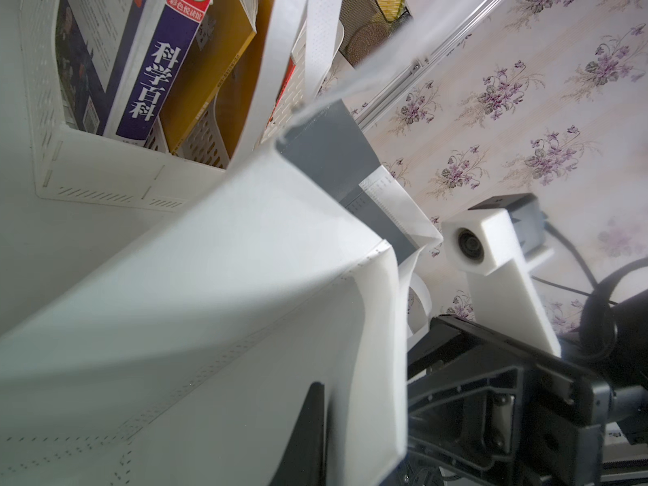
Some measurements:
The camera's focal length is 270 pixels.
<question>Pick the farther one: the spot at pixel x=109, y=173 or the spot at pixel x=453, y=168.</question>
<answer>the spot at pixel x=453, y=168</answer>
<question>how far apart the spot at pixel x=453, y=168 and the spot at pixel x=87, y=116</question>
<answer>81.1 centimeters</answer>
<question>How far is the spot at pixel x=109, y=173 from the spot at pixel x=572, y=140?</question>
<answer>92.7 centimeters</answer>
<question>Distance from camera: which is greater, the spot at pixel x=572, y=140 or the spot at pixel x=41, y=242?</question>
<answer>the spot at pixel x=572, y=140</answer>
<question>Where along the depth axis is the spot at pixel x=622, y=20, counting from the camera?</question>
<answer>60.1 centimeters</answer>
